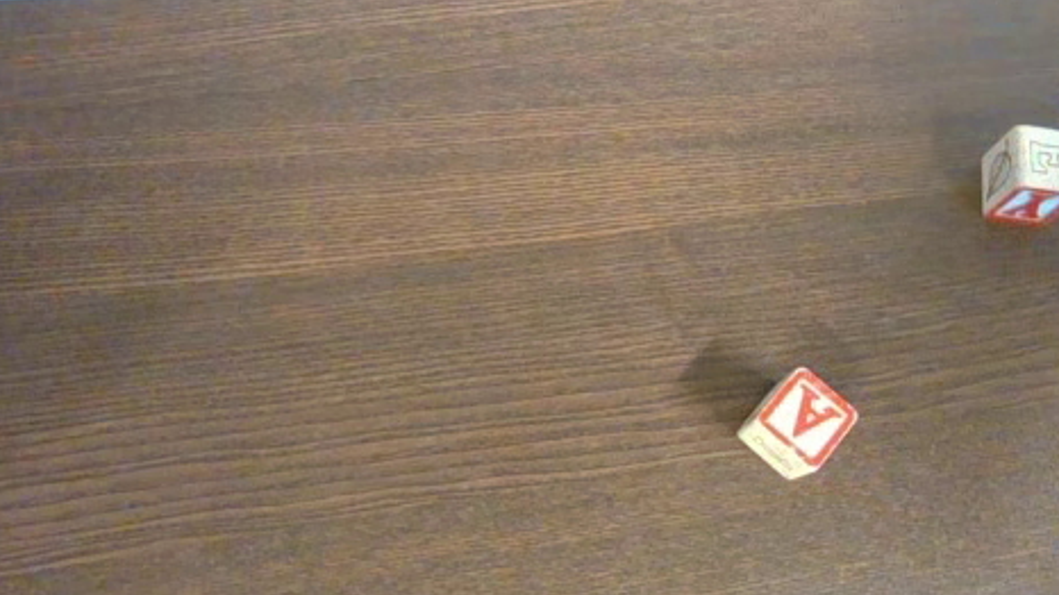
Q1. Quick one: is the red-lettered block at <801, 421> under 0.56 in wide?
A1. No.

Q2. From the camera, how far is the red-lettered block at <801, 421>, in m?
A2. Its depth is about 0.280 m.

